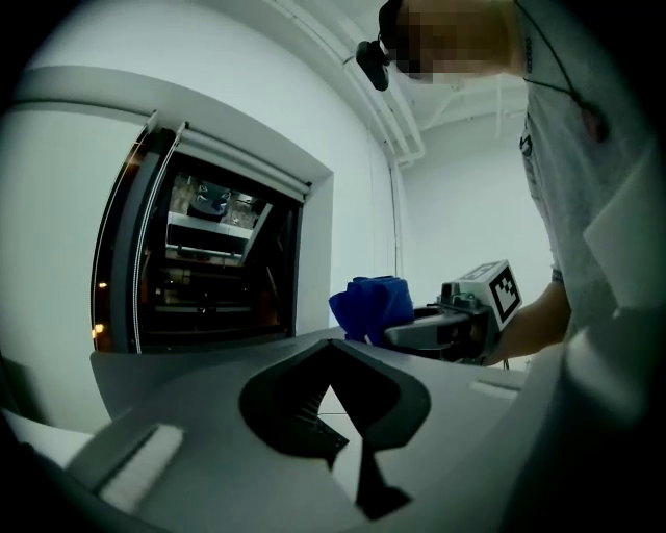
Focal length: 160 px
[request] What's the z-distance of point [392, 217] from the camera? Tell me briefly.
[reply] About 1.56 m.
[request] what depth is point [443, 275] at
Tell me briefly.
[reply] Roughly 1.42 m.
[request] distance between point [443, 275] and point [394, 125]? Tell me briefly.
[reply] Around 1.61 m, point to point.
